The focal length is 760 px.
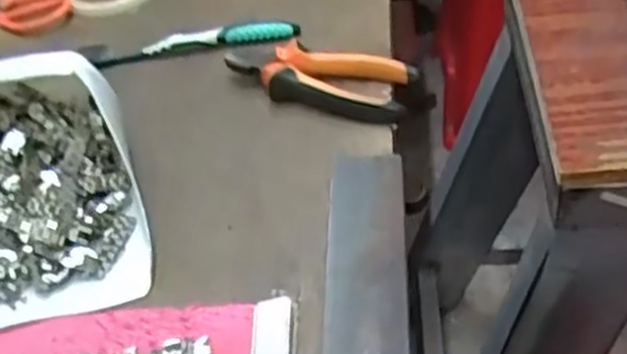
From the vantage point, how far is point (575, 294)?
0.650 metres

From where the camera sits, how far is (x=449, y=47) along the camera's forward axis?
57.99 inches

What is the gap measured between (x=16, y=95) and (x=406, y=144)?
0.982 metres

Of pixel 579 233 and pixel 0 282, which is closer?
pixel 0 282

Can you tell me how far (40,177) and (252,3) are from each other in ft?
1.030

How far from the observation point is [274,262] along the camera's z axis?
48.8 cm

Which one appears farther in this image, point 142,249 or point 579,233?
point 579,233

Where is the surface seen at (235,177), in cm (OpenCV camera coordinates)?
(-5.6, 0.0, 54.6)

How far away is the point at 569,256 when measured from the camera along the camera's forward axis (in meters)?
0.623

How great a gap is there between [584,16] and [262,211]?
13.97 inches

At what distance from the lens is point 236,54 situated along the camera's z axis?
630 millimetres

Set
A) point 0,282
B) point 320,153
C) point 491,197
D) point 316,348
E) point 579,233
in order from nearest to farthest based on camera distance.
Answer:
point 316,348 → point 0,282 → point 320,153 → point 579,233 → point 491,197

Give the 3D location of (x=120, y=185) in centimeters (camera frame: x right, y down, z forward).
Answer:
(-13.1, 0.6, 52.5)

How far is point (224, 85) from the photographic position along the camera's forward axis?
0.620 meters

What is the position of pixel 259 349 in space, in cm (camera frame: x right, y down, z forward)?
(-3.1, 9.7, 43.0)

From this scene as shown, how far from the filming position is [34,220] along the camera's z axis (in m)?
0.489

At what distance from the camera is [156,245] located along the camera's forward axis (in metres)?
0.506

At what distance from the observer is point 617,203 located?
57.2 centimetres

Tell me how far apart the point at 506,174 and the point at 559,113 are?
35.5 cm

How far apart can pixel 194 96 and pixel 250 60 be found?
53mm

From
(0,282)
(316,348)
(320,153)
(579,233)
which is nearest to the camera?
(316,348)

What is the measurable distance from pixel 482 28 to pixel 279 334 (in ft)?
3.434

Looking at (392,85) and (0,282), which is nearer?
(0,282)
